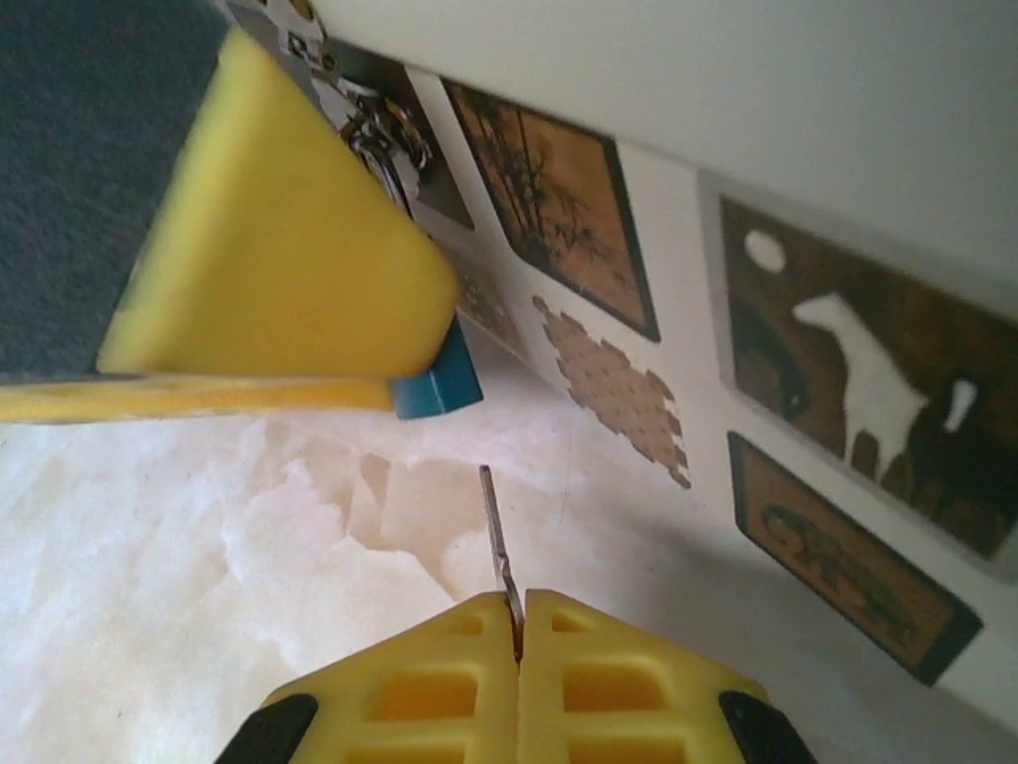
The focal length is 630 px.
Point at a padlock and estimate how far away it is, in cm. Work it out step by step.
Position in the image: (442, 382)
Edges: (395, 384), (470, 359)
Apparent size = √((470 - 395)² + (384 - 359)²) = 79 px
Physical size ≈ 1.1 cm
Depth = focal length · physical size / apparent size = 630 · 1.1 / 79 = 8.8 cm
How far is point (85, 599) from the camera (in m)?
0.166
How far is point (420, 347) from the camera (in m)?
0.082
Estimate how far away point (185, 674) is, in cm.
14.4
